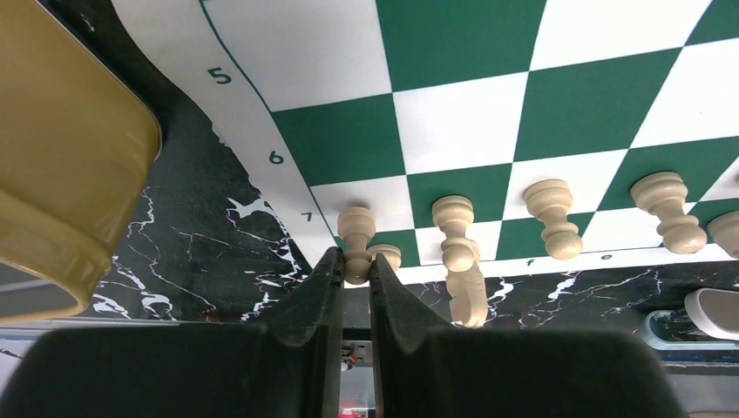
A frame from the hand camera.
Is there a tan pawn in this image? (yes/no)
Yes.
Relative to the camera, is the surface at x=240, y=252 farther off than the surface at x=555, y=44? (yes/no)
Yes.
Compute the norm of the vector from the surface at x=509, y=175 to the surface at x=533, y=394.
Around 0.116 m.
